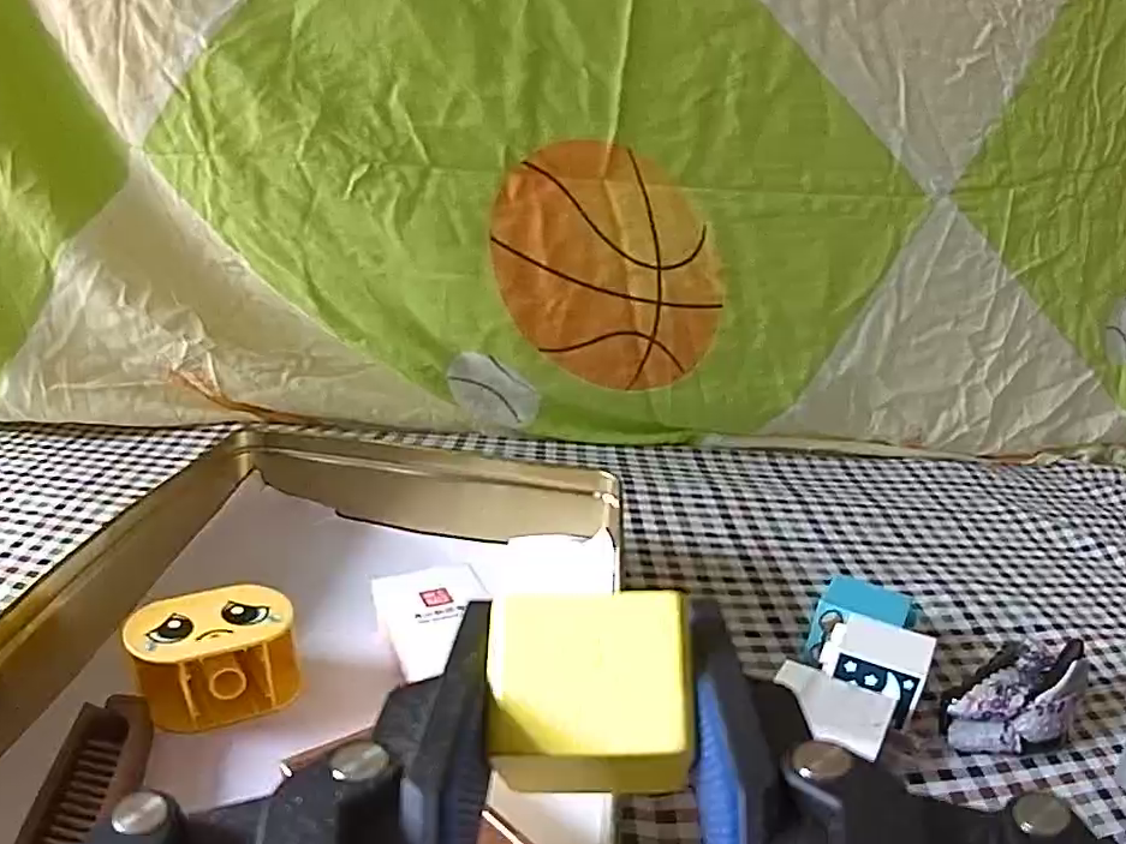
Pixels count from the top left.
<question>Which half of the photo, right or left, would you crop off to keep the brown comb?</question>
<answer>right</answer>
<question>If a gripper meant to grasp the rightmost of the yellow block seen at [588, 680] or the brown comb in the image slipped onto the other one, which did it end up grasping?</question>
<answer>the brown comb</answer>
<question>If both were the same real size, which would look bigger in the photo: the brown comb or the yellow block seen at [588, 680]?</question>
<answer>the yellow block</answer>
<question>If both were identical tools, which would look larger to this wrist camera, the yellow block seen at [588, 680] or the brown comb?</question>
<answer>the yellow block</answer>
